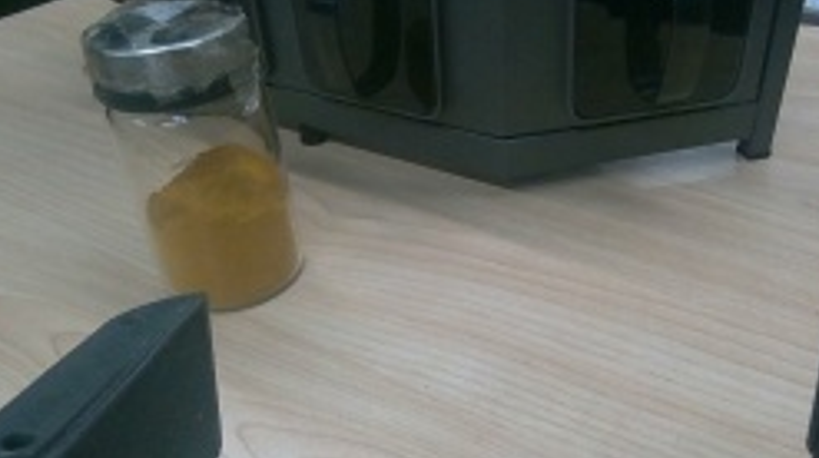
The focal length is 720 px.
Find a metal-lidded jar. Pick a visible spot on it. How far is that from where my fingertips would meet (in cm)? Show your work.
Where the fingertips would meet: at (505, 335), depth ≈ 11.2 cm
Metal-lidded jar: at (170, 48), depth ≈ 22.8 cm
Ahead = object depth - fingertip depth = 22.8 - 11.2 = 11.6 cm
Right of the fingertips ≈ -9.7 cm
Down from the fingertips ≈ -8.3 cm
Total distance = √(ahead² + right² + down²) = √(11.6² + (-9.7)² + (-8.3)²) = 17.2 cm
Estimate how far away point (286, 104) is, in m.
0.39
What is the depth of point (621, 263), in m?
0.30
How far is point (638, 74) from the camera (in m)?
0.32
